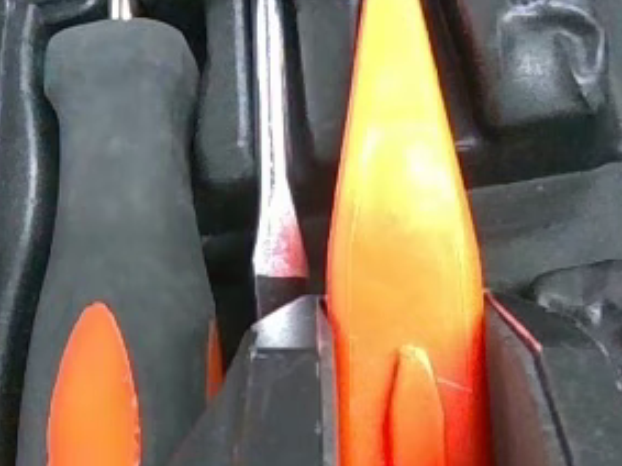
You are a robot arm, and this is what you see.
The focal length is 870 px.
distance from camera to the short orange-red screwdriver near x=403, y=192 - 10 cm
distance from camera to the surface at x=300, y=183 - 11 cm
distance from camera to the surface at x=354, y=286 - 9 cm
